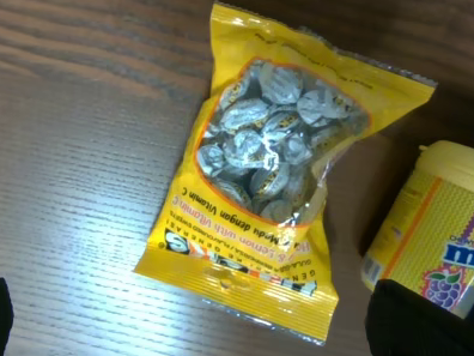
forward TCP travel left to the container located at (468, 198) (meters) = 0.09
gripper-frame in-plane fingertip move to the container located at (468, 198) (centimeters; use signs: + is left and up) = [-14, -3]
